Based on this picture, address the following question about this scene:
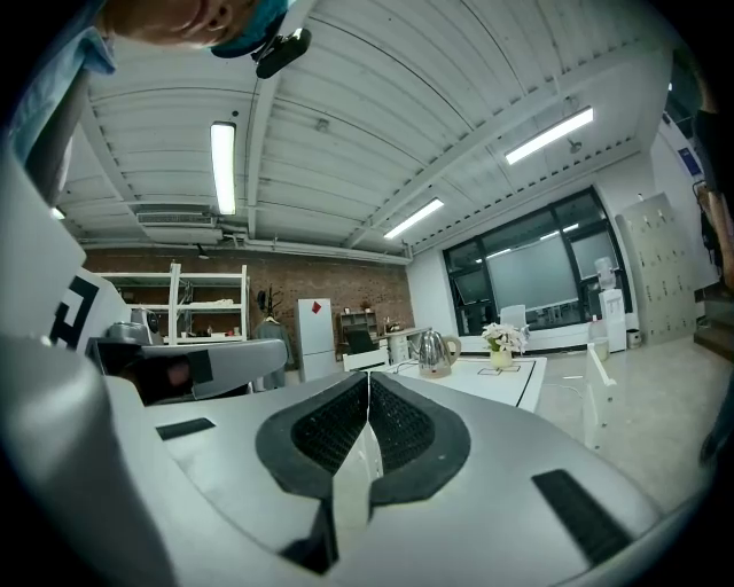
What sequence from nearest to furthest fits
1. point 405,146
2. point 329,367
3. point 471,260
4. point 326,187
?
point 405,146
point 326,187
point 329,367
point 471,260

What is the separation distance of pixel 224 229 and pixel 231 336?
5.381ft

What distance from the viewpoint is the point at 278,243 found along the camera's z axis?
266.5 centimetres

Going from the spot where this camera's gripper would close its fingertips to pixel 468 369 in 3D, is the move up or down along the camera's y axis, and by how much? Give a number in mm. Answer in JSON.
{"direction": "down", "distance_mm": 335}

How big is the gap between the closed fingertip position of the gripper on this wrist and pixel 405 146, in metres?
2.259

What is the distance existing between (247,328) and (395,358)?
9.062 ft

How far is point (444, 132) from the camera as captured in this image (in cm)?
140.8

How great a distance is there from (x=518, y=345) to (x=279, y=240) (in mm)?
3850

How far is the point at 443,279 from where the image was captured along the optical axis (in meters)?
3.893

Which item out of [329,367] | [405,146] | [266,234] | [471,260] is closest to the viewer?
[405,146]

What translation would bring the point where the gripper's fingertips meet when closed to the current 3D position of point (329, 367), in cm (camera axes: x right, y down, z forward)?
(-61.7, 118.4, 239.8)

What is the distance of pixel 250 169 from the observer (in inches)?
52.96

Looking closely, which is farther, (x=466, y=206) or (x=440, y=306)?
(x=440, y=306)

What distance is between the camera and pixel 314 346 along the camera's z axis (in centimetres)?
245.7

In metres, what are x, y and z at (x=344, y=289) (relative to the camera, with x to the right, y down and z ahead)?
(-0.540, 0.038, 3.644)

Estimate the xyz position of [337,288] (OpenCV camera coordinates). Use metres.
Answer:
(-0.672, 0.013, 3.558)

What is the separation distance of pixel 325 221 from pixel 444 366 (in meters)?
2.966

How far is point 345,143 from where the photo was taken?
1.511 metres

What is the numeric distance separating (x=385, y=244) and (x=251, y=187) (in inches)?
124.37

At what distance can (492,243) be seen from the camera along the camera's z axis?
3241mm

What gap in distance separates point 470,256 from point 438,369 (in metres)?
3.756

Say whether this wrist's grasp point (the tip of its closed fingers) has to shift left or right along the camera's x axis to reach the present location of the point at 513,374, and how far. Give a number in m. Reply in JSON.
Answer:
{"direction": "right", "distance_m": 0.568}

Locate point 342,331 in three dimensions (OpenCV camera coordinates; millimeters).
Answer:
(-545, 872, 3323)

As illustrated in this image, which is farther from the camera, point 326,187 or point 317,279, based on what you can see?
point 317,279

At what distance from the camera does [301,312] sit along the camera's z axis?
245.9 cm

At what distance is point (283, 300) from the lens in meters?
2.903

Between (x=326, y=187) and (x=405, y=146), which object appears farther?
(x=326, y=187)
